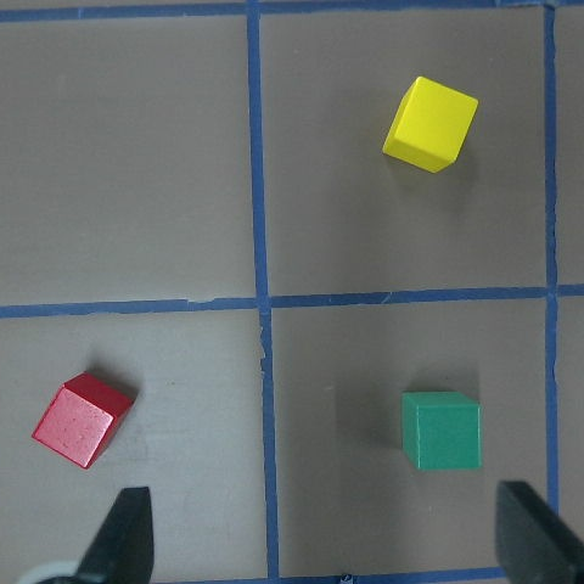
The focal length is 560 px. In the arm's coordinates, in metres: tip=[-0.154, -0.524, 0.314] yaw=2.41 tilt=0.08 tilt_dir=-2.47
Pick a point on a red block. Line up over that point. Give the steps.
Red block: at (86, 410)
Going straight down, the gripper lands at: (286, 353)
Offset right in the picture ≈ -0.152 m
Offset up in the picture ≈ -0.036 m
Picture right, in the arm's axes = (cos(yaw), sin(yaw)) = (cos(2.41), sin(2.41)) = (-0.744, 0.668)
Picture up, in the arm's axes = (-sin(yaw), cos(yaw)) = (-0.668, -0.744)
Move = offset right × picture right + offset up × picture up = -0.152 × (-0.744, 0.668) + (-0.036) × (-0.668, -0.744) = (0.137, -0.075) m
New position = tip + move = (-0.154, -0.524) + (0.137, -0.075) = (-0.017, -0.599) m
Distance to move = √(0.137² + (-0.075)²) = 0.156 m
Already lined up (within 0.02 m)? 0.156 ≥ 0.02, so no
